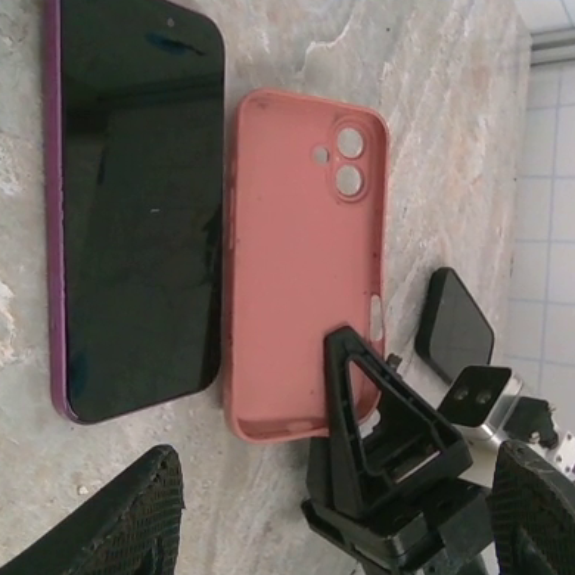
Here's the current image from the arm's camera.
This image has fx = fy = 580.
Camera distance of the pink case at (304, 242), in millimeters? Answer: 255
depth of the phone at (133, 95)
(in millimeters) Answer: 196
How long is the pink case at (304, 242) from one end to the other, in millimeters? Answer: 150
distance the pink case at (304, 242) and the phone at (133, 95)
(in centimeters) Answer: 9.3
